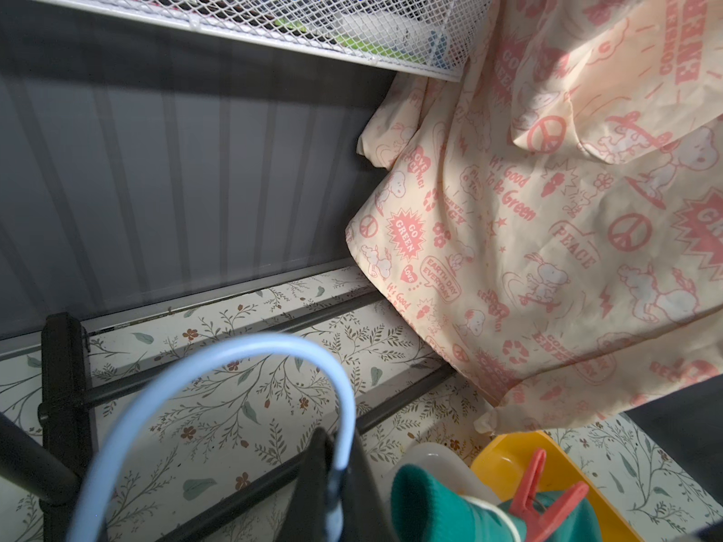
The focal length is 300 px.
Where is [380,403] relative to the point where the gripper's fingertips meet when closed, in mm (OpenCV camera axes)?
(34, 125, 341)

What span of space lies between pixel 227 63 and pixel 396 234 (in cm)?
28.5

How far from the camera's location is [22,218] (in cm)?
27.7

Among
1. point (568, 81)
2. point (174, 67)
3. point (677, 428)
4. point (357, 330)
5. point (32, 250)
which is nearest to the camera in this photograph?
point (568, 81)

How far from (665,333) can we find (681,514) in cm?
38.0

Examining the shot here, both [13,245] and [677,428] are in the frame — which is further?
[677,428]

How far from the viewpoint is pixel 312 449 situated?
3.23 inches

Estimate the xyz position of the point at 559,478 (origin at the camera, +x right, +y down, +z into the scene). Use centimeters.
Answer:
(24.4, 24.2, 40.5)

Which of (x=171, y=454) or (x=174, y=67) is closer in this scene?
(x=174, y=67)

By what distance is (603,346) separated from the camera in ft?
1.05

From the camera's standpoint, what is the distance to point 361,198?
56.2cm

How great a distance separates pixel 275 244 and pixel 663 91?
18.11 inches

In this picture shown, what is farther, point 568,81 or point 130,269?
point 130,269

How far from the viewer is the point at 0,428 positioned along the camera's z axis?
15.6 cm

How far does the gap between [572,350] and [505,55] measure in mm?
293

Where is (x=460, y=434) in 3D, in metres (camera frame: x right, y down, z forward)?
(0.137, 0.217, 0.446)

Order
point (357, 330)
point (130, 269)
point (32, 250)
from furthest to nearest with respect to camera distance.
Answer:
point (357, 330) > point (130, 269) > point (32, 250)

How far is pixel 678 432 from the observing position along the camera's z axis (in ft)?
1.89

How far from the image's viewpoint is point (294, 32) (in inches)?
8.39

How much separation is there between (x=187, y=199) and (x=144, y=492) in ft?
1.00

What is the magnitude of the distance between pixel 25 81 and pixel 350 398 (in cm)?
35.5

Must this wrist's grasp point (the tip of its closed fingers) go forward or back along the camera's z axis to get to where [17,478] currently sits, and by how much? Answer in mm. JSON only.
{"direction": "forward", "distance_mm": 86}

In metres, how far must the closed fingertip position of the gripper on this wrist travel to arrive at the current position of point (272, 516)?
0.30

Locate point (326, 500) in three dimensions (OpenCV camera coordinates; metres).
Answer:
(-0.008, 0.048, 0.068)

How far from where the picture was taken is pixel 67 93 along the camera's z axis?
0.24 meters

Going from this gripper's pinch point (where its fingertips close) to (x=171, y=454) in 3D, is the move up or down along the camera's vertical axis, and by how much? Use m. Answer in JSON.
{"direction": "down", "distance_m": 0.136}

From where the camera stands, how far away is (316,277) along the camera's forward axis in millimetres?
564
